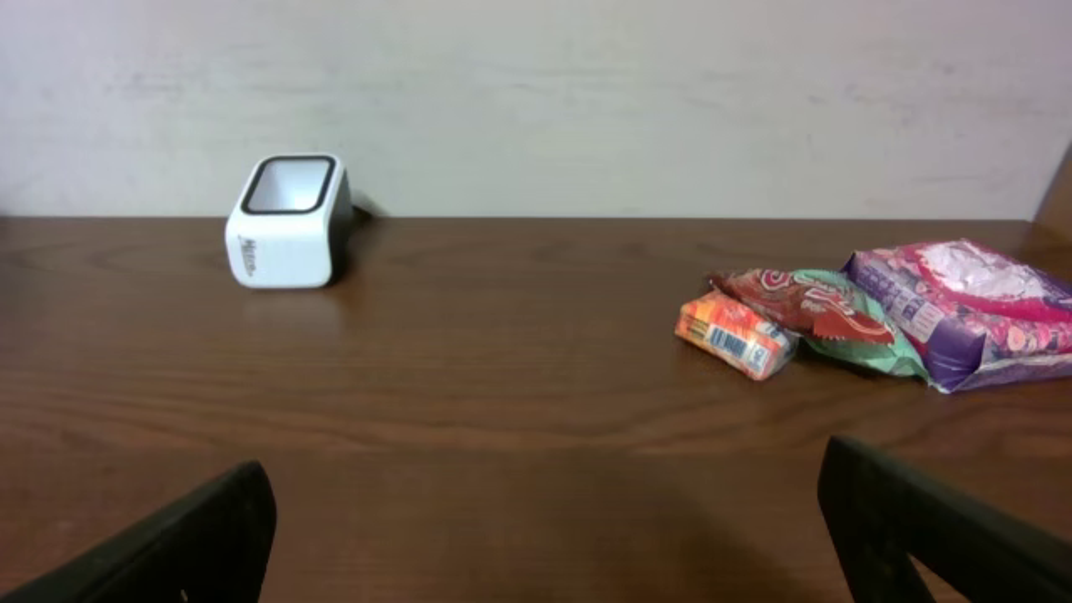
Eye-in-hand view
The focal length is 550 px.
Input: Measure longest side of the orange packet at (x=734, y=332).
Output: around 0.079 metres
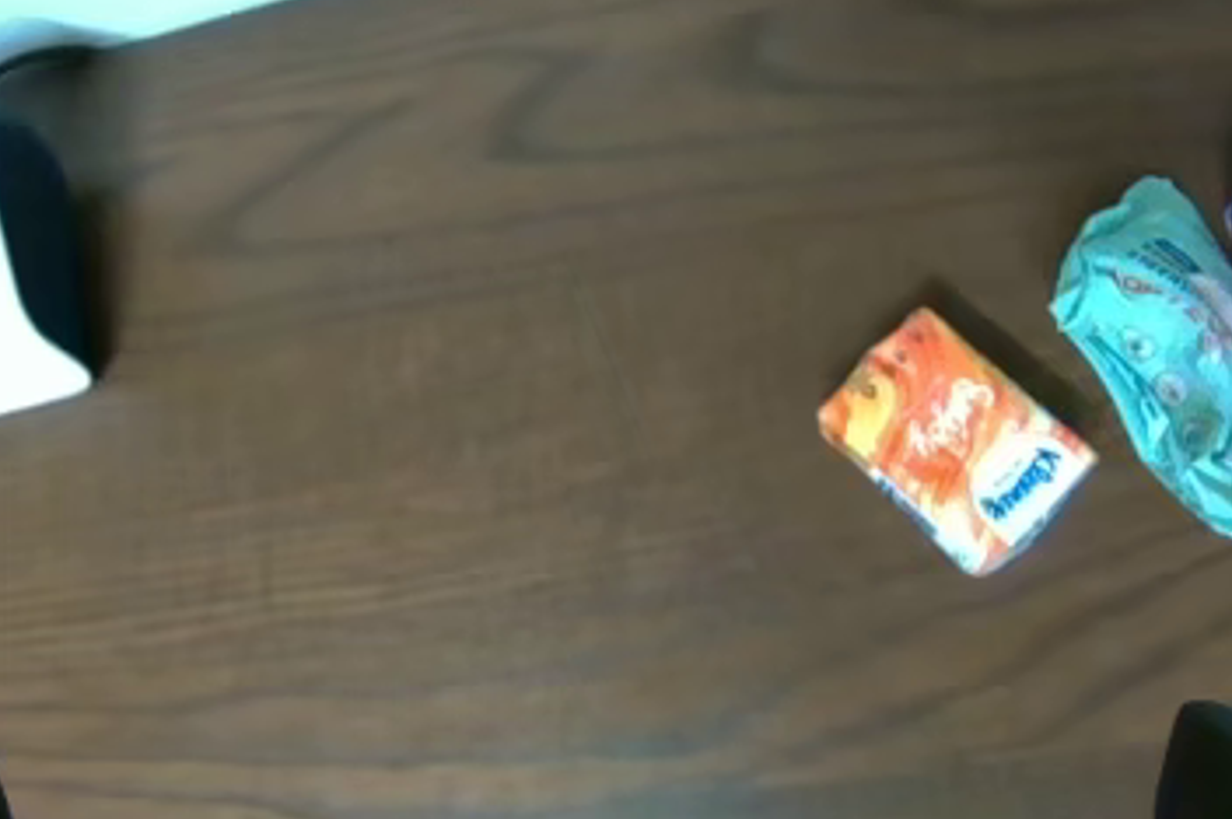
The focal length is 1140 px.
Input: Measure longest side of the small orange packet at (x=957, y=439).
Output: around 0.076 metres
